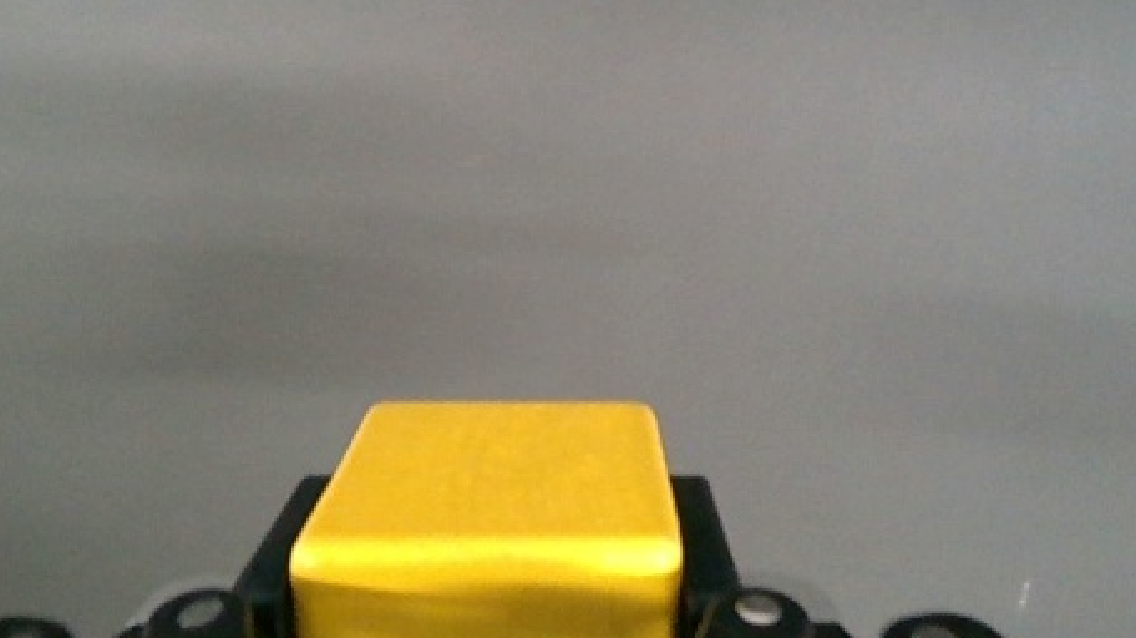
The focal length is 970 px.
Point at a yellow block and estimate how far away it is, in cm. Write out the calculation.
Location: (487, 557)
Edge pixels: (297, 598), (676, 598)
Span in the image = 676 - 297 = 379 px
Real span: about 5.0 cm
Distance from the camera = focal length * real span / span in the image = 970 * 5.0 / 379 = 12.8 cm
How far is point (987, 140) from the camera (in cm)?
37.2
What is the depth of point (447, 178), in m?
0.382
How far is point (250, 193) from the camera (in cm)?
38.7
